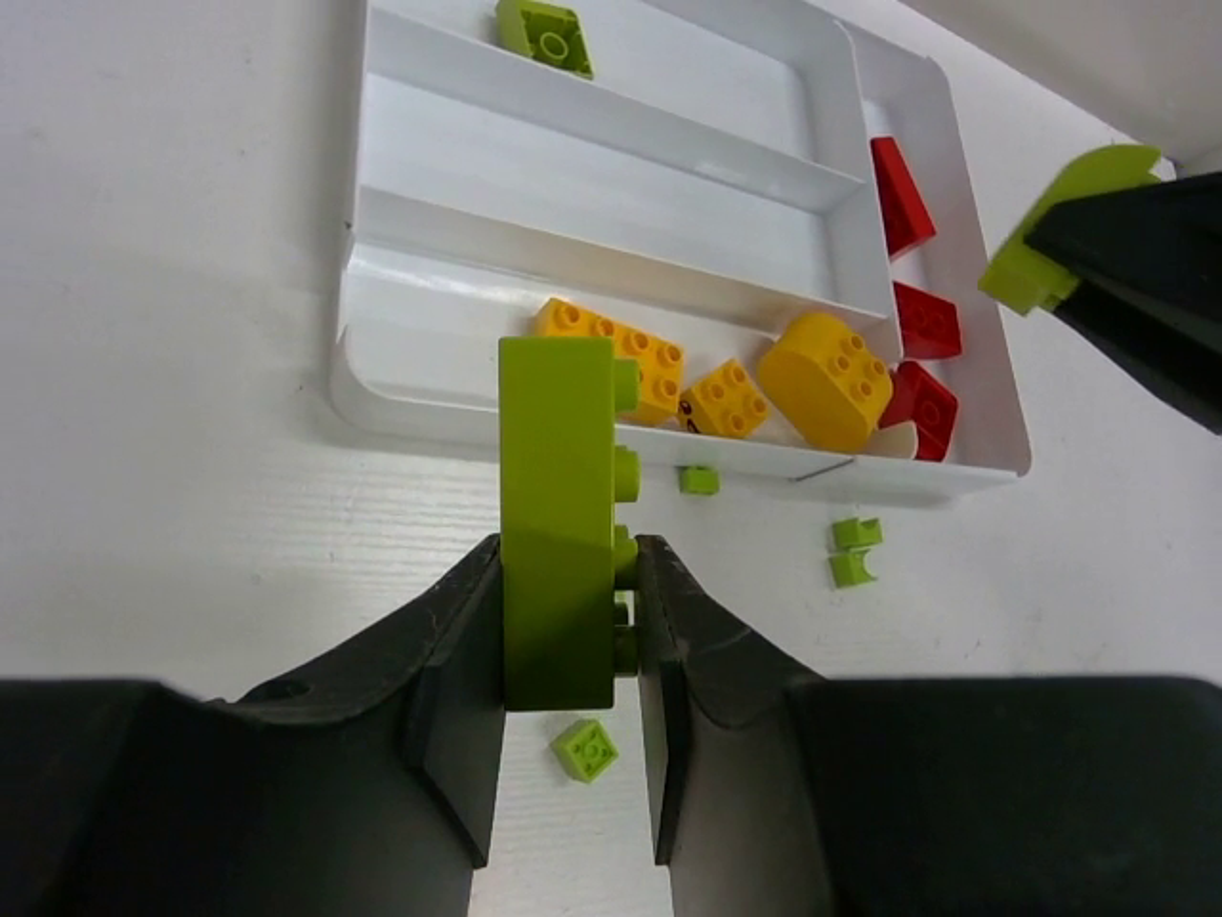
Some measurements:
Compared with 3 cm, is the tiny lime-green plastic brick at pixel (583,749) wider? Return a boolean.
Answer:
False
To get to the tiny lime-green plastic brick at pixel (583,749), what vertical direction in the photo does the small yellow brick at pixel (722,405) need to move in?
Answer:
Down.
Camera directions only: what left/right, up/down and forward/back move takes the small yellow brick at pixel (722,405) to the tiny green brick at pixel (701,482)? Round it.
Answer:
Left by 1 cm, down by 3 cm and forward by 0 cm.
